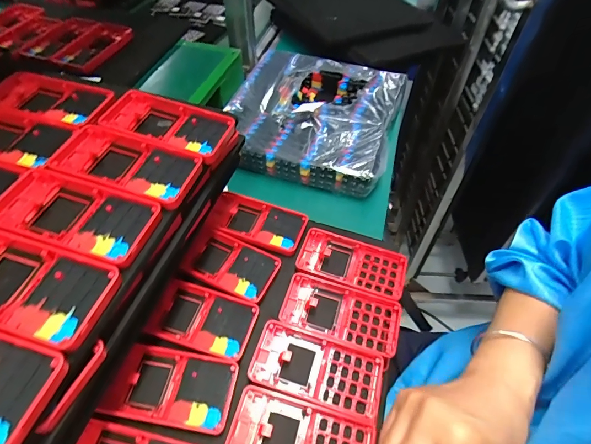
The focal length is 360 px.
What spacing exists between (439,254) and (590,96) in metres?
0.97

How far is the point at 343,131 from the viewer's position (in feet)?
1.92

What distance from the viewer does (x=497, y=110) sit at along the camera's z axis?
644 millimetres

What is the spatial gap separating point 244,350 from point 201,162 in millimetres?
187

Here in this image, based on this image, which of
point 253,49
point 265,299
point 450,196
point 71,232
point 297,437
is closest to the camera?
point 71,232

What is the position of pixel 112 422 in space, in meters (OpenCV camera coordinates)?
(-0.158, 0.173, 0.315)

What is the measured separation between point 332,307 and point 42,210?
29.0 cm

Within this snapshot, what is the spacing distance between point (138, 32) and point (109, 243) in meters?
0.46

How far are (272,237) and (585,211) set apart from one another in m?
0.34

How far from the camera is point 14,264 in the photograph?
274 millimetres

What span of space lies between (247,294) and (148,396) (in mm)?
133

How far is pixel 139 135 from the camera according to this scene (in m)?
0.35

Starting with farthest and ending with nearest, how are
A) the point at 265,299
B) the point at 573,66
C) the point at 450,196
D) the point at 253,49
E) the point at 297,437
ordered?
the point at 450,196
the point at 253,49
the point at 573,66
the point at 265,299
the point at 297,437

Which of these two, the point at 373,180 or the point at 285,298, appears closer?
the point at 285,298

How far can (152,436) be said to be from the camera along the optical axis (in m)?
0.31

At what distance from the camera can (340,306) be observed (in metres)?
0.40

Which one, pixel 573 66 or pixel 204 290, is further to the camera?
pixel 573 66

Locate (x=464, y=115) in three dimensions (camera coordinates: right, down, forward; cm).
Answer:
(36.9, -23.2, 79.7)

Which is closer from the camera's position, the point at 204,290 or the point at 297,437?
the point at 297,437

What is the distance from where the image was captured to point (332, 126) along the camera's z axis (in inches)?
23.13

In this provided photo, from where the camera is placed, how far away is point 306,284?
1.345 feet

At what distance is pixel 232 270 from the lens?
417 millimetres

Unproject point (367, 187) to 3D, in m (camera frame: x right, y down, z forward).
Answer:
(0.106, -0.051, 0.536)
